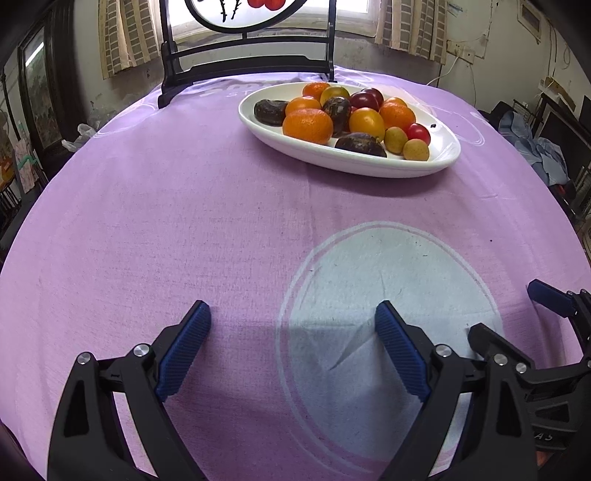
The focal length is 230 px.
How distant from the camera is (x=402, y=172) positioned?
5.87 inches

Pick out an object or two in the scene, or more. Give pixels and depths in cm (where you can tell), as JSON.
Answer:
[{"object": "fruit", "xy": [335, 117], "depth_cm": 19.3}, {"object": "pale circle", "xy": [388, 296]}, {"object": "dish", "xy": [369, 162], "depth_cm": 14.1}, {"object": "table", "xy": [184, 222], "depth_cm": 15.4}]

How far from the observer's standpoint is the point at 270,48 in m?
0.743

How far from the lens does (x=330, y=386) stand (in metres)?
0.093

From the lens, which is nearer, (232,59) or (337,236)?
(337,236)

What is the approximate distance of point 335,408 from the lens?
8.6 cm

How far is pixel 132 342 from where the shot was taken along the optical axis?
3.94 inches

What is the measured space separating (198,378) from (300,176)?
163 mm

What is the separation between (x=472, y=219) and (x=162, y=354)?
24.5 centimetres

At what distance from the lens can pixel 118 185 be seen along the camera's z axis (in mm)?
183

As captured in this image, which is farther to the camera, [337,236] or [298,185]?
[298,185]

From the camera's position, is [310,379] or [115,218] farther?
[115,218]

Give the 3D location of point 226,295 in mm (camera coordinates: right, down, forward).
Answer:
(-37, 29, 122)

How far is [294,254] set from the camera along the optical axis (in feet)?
0.457

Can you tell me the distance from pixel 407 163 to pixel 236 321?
0.492 feet

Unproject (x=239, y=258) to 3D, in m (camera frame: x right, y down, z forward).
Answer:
(-0.032, 0.009, 0.137)

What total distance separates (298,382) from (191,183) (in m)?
0.172

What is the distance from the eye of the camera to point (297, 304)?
0.394 ft
